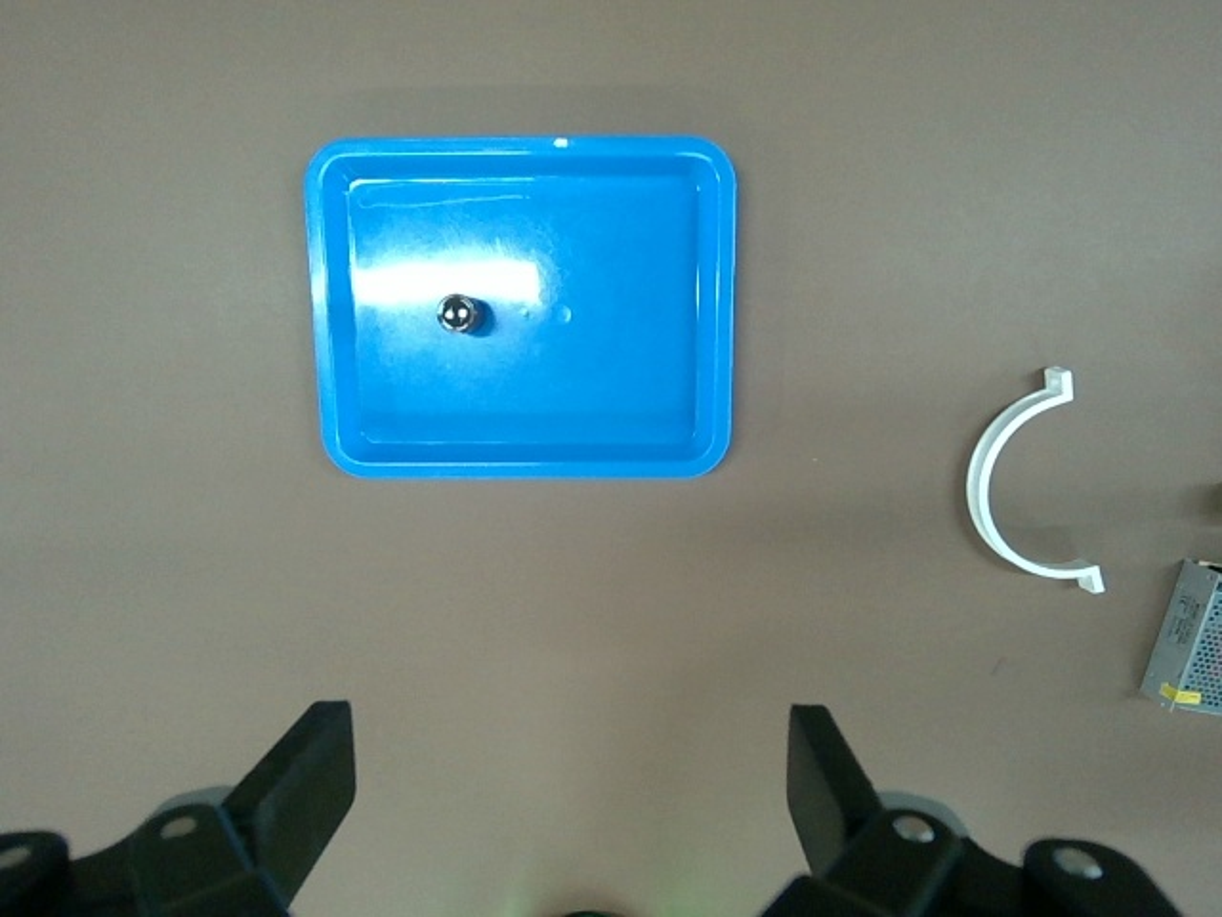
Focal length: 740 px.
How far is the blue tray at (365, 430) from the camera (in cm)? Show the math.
Actual size ≈ 33.3 cm
Opposite edges: (314, 308), (734, 308)
Apparent size = 734 - 314 = 420 px
Distance = focal length · actual size / apparent size = 740 · 33.3 / 420 = 58.7 cm
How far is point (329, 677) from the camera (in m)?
0.67
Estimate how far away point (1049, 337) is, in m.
0.62
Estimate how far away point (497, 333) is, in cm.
61.4
